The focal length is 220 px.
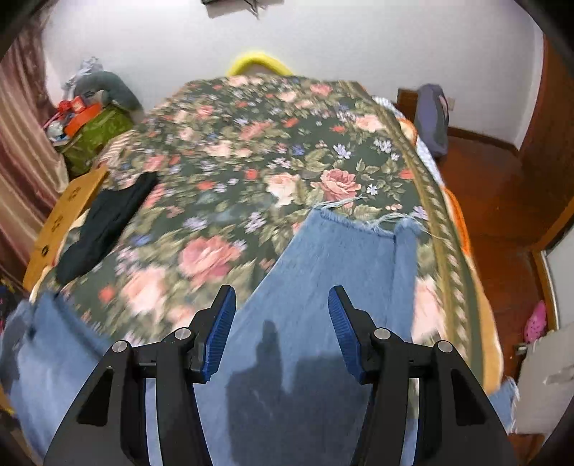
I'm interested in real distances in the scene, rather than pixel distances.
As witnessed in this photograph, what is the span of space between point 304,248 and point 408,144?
249 mm

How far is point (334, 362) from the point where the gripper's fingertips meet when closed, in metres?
0.082

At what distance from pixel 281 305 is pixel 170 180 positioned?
0.249 meters

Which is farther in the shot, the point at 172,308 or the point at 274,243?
the point at 274,243

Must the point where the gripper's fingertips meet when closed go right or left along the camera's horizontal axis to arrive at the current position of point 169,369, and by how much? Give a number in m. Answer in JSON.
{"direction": "left", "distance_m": 0.035}

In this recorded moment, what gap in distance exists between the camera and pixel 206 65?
0.993m

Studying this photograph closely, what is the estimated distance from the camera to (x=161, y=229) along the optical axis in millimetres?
245

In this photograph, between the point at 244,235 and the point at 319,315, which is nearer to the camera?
the point at 319,315

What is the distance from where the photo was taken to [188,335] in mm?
71

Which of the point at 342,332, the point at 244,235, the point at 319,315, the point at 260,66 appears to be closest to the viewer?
the point at 342,332

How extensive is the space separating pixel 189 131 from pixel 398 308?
19.68 inches

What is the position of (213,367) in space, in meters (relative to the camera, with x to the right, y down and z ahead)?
(-0.024, 0.046, 0.067)

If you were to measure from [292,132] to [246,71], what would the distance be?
1090mm

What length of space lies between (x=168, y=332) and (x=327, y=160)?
27.7 centimetres

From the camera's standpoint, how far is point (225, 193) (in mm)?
284

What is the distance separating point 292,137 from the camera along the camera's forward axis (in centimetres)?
32.6

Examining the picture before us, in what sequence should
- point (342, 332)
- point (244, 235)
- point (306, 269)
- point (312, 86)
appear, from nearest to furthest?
point (342, 332)
point (306, 269)
point (244, 235)
point (312, 86)

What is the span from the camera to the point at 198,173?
311 mm

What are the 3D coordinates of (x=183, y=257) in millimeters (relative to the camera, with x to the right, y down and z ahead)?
(-104, 21, 222)

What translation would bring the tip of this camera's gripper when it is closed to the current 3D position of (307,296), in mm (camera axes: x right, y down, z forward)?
(23, 16, 64)

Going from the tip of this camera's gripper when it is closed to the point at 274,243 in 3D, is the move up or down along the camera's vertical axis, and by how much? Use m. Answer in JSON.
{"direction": "up", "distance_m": 0.030}

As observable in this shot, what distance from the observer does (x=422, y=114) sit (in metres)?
0.889

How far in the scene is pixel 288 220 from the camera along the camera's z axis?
25.1 cm

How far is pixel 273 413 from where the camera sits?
133 mm

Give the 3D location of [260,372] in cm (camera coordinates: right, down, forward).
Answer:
(-1.6, 11.0, 15.7)

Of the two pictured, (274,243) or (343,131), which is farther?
(343,131)
